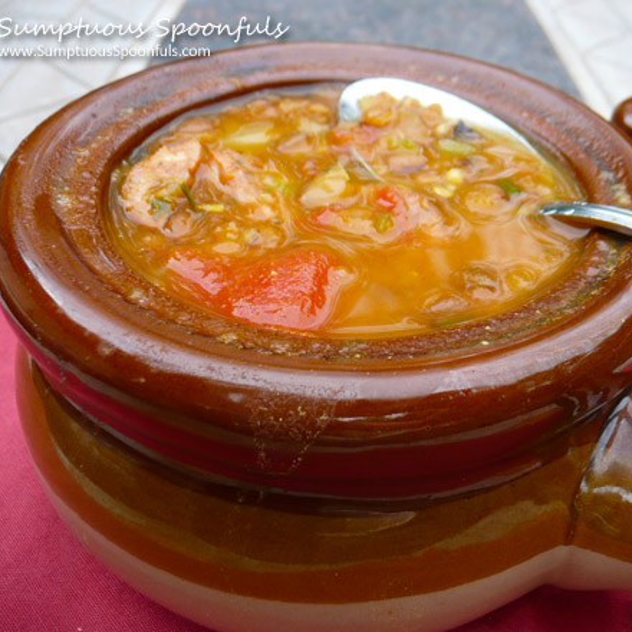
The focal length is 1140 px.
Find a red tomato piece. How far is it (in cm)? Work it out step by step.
Location: (267, 287)
Endpoints: (168, 267), (338, 293)
Apparent size = sqrt((338 - 168)^2 + (293 - 267)^2) = 172 px
Actual size ≈ 3.5 cm
Distance = focal length * actual size / apparent size = 1140 * 3.5 / 172 = 23.2 cm
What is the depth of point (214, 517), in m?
0.212
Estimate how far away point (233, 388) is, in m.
0.197
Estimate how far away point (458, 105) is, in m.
0.280
